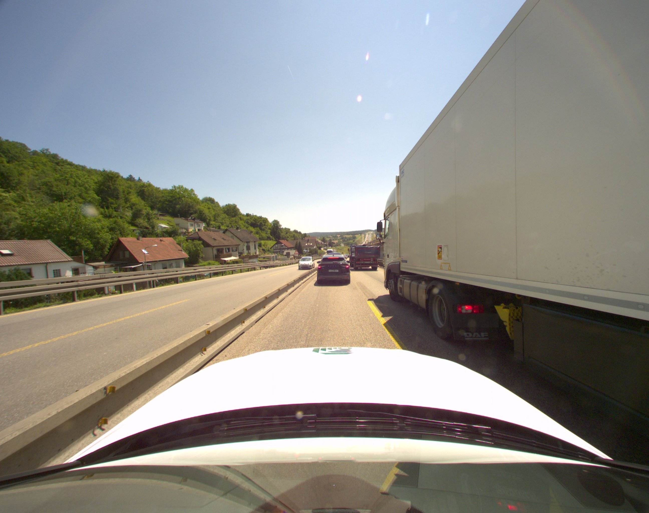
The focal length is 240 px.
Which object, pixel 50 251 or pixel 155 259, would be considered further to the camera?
pixel 155 259

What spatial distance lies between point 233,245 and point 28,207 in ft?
121

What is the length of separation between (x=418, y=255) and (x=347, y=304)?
123 inches

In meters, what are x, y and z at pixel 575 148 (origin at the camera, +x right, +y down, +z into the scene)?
(1.92, -0.82, 1.90)

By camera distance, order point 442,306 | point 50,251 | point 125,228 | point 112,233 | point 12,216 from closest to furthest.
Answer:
1. point 442,306
2. point 50,251
3. point 12,216
4. point 112,233
5. point 125,228

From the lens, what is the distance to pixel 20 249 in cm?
3097

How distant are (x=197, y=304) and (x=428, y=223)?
7.26 meters

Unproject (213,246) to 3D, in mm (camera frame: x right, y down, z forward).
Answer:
(-28125, -2106, 59199)

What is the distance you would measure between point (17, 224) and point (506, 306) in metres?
64.2

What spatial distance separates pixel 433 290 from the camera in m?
4.72

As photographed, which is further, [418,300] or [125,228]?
[125,228]

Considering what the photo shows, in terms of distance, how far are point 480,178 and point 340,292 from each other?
298 inches

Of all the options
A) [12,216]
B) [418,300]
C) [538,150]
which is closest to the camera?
[538,150]

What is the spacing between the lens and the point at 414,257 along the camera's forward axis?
5521 millimetres

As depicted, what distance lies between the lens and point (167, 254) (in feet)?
160

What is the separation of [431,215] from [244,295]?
7726 mm

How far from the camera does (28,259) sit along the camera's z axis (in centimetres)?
3039

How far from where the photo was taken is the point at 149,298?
30.4 feet

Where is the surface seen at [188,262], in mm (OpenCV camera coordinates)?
(-32756, 1731, 56580)

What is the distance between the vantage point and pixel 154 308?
7.41m

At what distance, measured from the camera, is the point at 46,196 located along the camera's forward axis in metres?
55.7

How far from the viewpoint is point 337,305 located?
24.7 feet

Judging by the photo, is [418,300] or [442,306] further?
[418,300]
